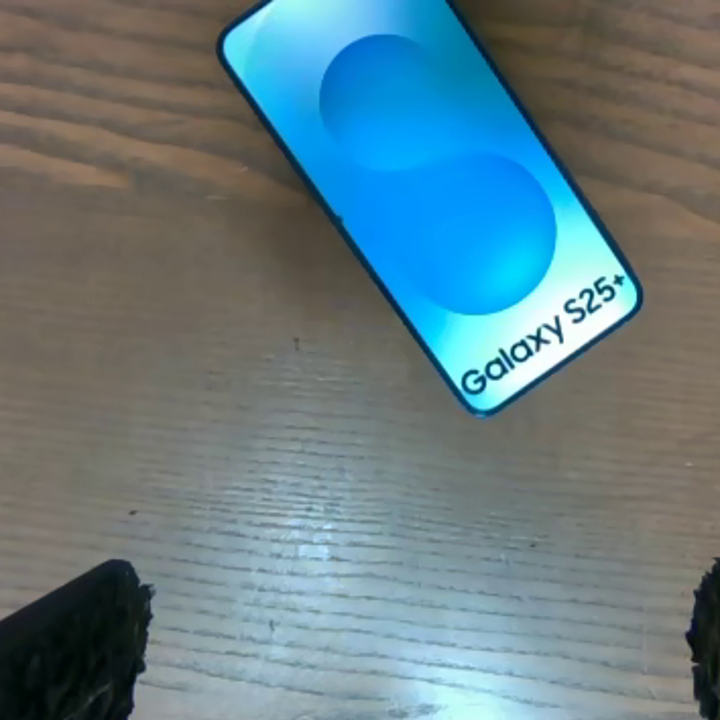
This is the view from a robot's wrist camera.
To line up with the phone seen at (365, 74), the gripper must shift left.
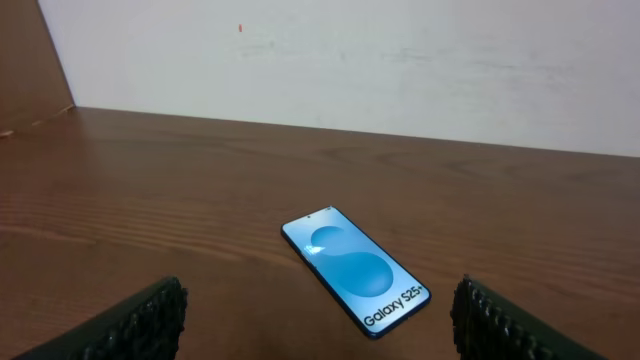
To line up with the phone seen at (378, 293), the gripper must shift right.
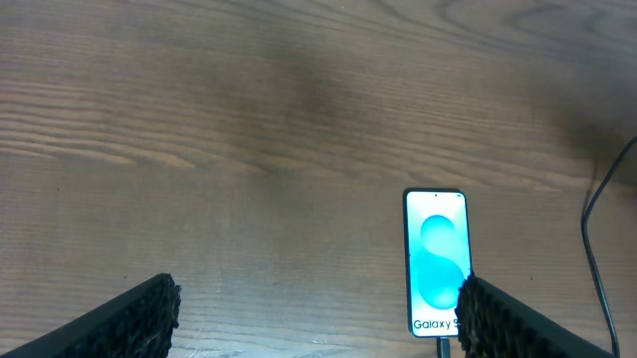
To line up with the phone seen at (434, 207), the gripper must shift right.
